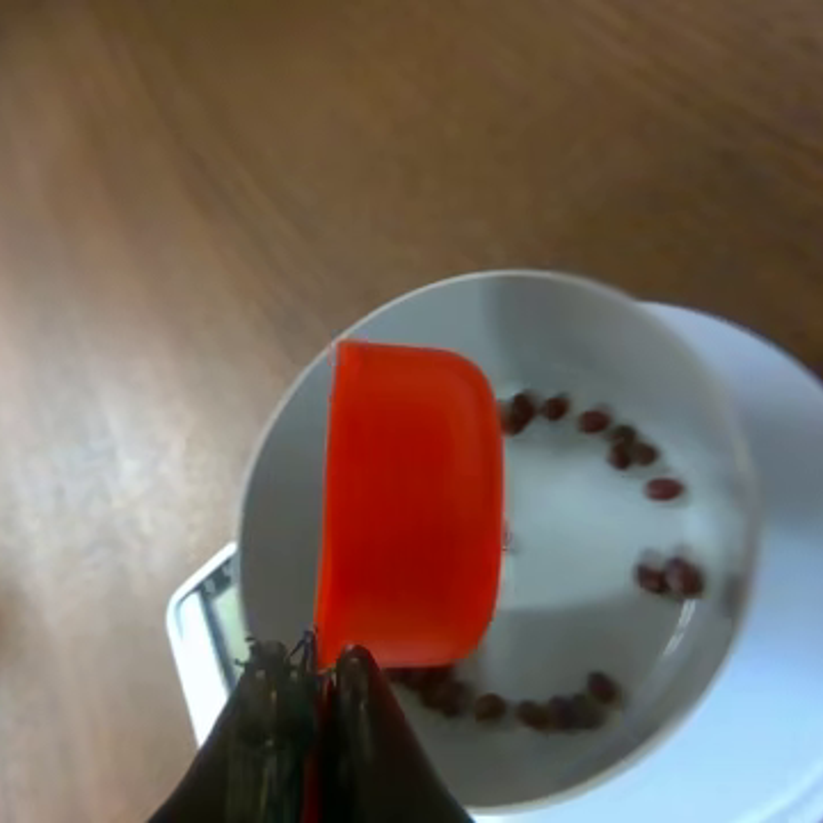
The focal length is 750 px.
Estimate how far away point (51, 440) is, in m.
0.399
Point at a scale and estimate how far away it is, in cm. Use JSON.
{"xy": [780, 744], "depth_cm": 15.6}
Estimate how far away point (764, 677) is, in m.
0.161
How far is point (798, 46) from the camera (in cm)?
25.0
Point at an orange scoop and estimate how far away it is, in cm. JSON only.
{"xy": [414, 453], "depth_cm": 11.0}
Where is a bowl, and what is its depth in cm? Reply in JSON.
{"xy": [556, 334], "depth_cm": 18.5}
